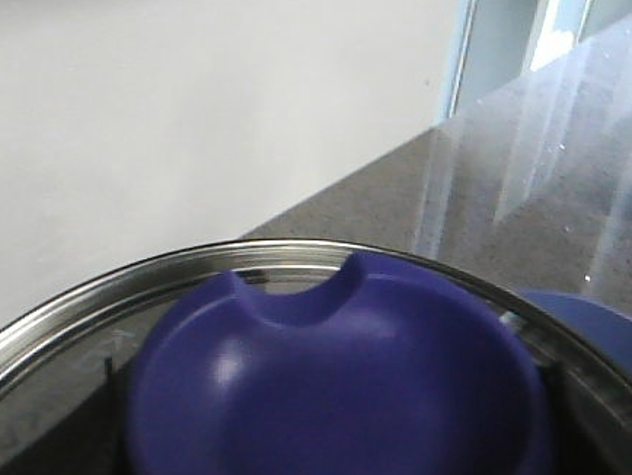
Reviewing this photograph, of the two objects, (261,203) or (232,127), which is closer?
(232,127)

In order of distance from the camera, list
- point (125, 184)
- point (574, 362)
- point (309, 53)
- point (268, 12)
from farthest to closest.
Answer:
point (309, 53) → point (268, 12) → point (125, 184) → point (574, 362)

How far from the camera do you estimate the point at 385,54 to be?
675 millimetres

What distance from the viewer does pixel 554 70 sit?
38.43 inches

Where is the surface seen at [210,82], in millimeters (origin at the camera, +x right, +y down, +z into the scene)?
(-75, -110, 508)

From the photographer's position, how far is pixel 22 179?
421 mm

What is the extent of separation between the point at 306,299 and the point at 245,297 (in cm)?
1.2

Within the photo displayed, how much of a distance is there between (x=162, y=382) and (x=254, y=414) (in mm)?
14

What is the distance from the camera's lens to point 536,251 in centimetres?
62.5

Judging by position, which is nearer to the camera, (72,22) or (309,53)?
(72,22)

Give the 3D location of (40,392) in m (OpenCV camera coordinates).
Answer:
(-0.061, 0.034, 0.164)

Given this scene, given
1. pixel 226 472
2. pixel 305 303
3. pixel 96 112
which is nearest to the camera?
pixel 226 472

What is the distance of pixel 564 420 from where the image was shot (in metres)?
0.094

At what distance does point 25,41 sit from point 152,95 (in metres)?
0.096

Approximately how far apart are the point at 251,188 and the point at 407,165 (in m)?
0.199

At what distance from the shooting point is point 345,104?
0.657 m

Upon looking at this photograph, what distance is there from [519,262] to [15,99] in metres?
0.410

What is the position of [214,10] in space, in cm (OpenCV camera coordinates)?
(-6.8, -15.3, 48.4)

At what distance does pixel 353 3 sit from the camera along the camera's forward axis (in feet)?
1.976

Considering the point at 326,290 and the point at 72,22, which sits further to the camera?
the point at 72,22

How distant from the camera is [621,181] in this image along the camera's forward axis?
2.421 ft

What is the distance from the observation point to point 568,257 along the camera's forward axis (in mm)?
621
